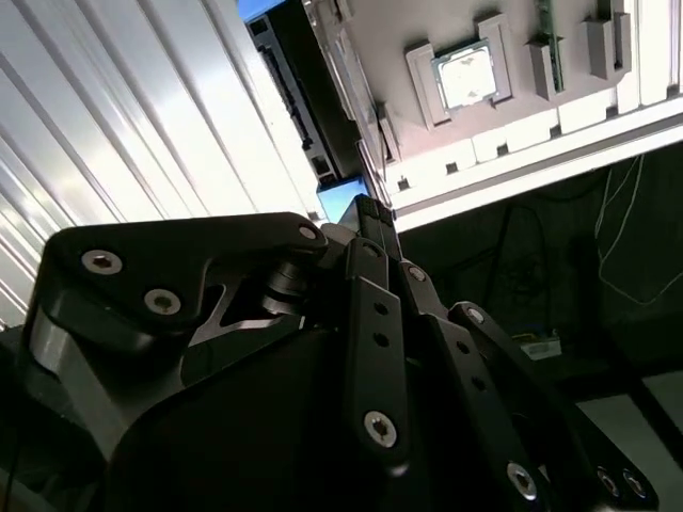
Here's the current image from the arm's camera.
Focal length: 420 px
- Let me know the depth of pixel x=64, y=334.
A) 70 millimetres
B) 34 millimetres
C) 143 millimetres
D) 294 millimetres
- A
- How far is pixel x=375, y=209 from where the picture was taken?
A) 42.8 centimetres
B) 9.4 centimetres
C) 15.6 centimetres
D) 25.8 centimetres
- C
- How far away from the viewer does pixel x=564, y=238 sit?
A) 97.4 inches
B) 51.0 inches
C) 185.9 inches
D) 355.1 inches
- B
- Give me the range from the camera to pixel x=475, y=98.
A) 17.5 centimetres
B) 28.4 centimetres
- B
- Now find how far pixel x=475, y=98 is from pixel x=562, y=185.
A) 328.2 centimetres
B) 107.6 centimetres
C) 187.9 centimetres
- B
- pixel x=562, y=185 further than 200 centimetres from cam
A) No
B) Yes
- A
